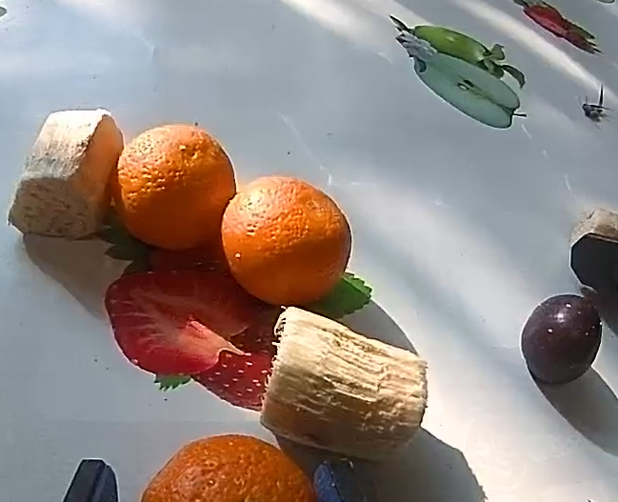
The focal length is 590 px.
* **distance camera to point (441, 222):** 0.203 metres.
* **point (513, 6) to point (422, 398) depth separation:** 0.257 metres.
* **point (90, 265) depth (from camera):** 0.154 metres.
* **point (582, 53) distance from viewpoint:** 0.370 metres.
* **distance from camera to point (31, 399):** 0.125 metres.
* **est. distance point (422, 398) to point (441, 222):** 0.089 metres.
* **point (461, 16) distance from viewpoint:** 0.336 metres.
